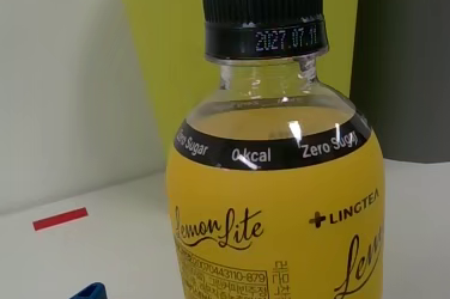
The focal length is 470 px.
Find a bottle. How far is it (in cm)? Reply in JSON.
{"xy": [277, 287], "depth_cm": 11.7}
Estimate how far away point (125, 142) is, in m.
0.481
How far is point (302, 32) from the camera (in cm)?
11.0
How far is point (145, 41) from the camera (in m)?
0.345
